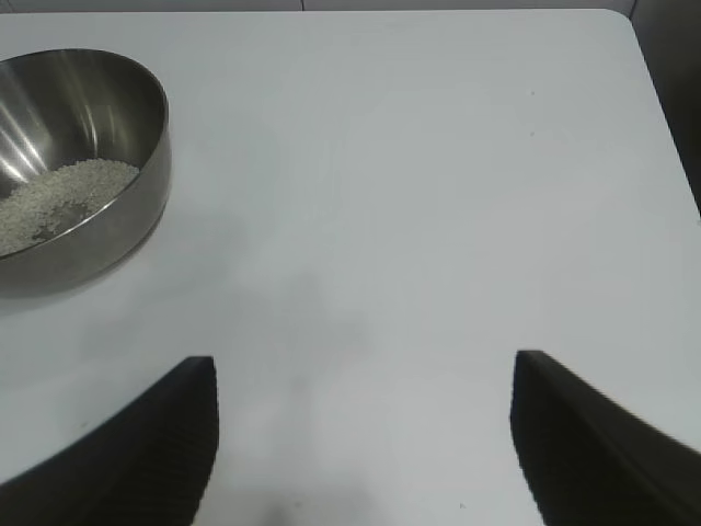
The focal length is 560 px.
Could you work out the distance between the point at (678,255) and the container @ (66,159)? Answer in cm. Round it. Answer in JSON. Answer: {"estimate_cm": 43}
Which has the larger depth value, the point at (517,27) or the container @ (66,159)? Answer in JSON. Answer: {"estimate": "point at (517,27)"}
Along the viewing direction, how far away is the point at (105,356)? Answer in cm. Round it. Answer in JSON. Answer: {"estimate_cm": 34}
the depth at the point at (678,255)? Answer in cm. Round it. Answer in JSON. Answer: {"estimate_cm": 36}
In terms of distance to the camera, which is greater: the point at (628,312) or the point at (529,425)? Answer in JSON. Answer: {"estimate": "point at (628,312)"}
